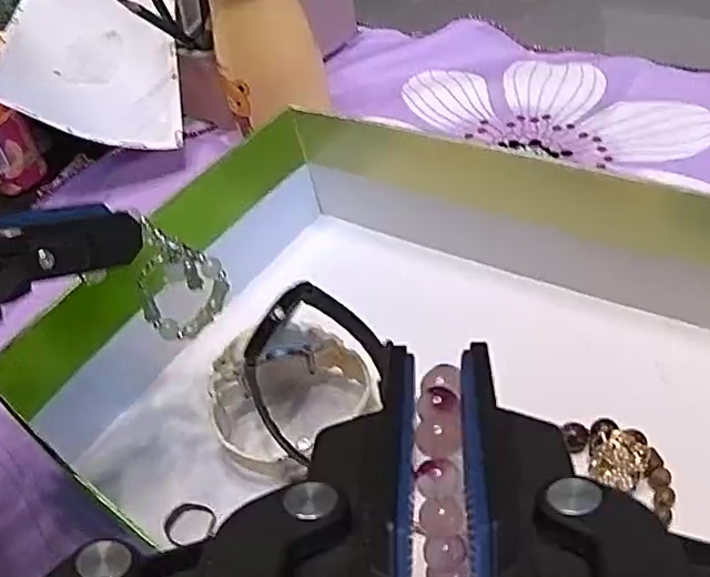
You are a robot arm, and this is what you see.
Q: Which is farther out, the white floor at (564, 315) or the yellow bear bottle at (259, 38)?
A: The yellow bear bottle is deeper.
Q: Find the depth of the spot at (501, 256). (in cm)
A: 31.9 cm or so.
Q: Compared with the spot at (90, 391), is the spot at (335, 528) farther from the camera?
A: No
